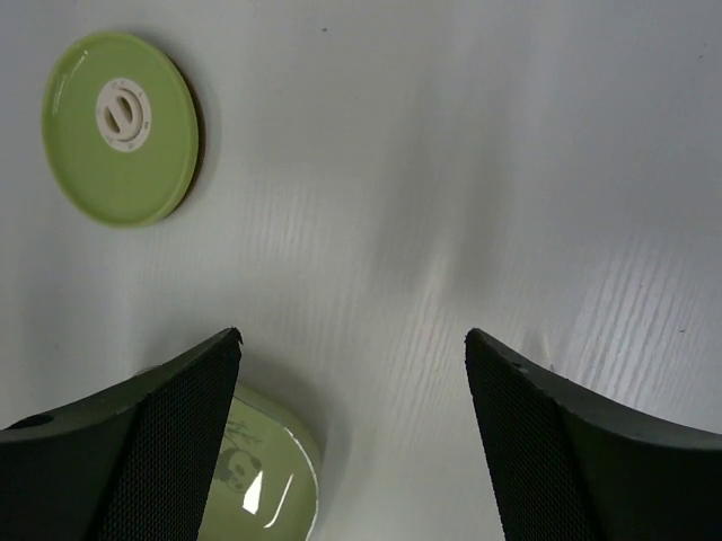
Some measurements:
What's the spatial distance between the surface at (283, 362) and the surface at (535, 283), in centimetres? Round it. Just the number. 15
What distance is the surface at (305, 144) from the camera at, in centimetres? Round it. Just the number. 24
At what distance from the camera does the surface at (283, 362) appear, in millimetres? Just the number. 270
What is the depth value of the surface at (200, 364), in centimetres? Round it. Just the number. 11
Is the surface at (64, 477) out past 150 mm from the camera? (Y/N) N.
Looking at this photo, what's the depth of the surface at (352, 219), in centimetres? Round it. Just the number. 24
